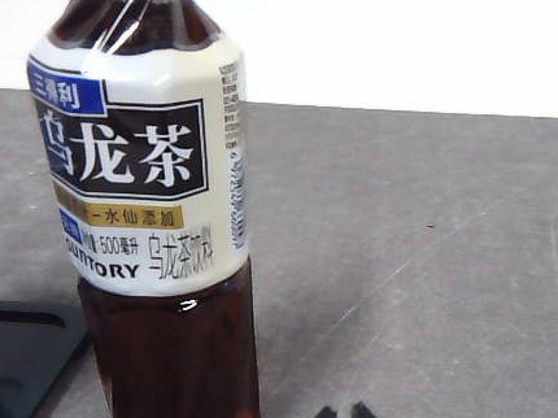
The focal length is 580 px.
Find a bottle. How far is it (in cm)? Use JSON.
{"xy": [136, 73], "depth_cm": 15.4}
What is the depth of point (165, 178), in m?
0.168
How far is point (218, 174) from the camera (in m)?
0.179
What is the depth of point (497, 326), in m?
0.350
